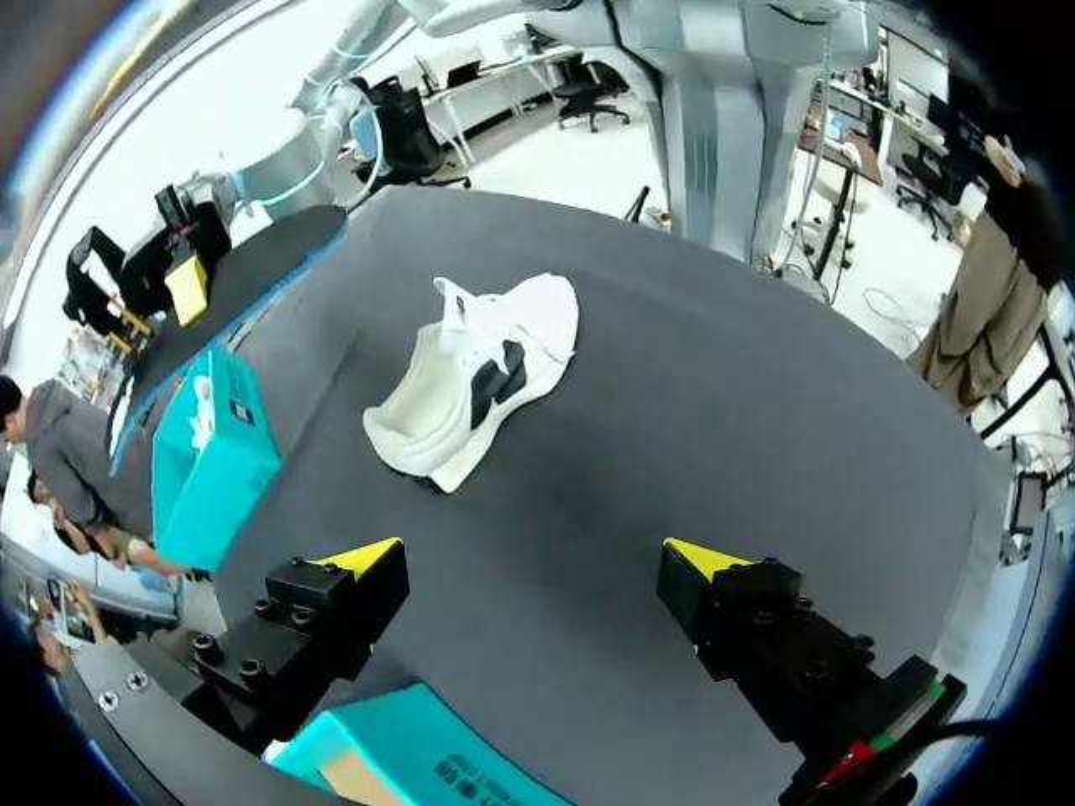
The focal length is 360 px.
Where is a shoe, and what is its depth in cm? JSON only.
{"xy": [498, 351], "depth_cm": 34.2}
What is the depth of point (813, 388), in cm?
31.0
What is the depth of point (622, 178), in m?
1.837
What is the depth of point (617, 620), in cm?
27.3
